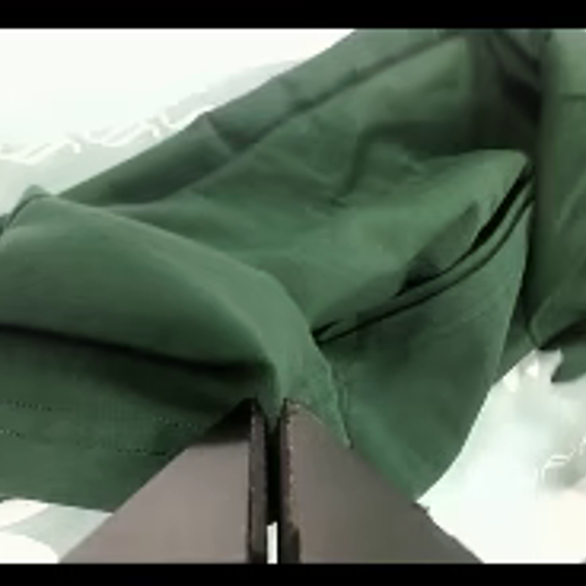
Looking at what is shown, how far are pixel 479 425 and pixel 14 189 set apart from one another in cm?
27.0

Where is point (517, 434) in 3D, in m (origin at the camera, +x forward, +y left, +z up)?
(0.436, -0.128, -0.081)

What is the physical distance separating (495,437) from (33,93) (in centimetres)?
29.5

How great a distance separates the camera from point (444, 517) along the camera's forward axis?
40.2 centimetres

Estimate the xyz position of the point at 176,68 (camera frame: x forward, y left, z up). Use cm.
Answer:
(32.6, 4.9, 9.5)

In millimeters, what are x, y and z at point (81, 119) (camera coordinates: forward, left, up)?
(301, 83, 68)

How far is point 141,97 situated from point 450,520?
26.5 centimetres

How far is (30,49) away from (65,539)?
18.8cm

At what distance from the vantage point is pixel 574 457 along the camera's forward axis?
1.524ft

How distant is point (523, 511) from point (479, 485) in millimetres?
42

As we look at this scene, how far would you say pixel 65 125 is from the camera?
0.976ft

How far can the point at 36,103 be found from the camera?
0.292m

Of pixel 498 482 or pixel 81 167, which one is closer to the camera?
pixel 81 167

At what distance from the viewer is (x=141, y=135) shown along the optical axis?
316 mm

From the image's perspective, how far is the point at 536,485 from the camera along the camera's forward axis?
445mm

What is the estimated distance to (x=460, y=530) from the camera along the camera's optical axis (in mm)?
409

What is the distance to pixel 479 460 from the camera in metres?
0.418

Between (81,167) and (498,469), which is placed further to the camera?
(498,469)

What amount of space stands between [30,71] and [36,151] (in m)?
0.030

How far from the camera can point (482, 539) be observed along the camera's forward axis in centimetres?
41.8

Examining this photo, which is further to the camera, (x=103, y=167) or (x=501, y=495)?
(x=501, y=495)
